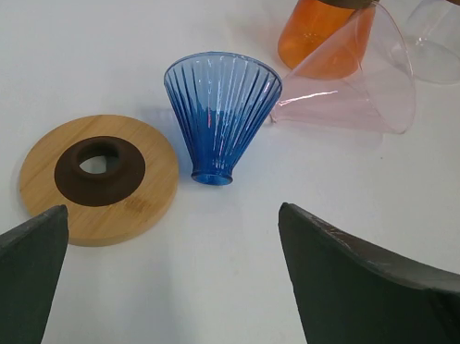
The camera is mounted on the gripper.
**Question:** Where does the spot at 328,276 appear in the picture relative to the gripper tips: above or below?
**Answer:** below

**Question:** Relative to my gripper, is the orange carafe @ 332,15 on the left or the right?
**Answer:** right

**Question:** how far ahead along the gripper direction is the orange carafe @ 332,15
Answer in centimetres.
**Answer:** 24.0cm

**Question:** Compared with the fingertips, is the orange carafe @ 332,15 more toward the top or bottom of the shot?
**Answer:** top

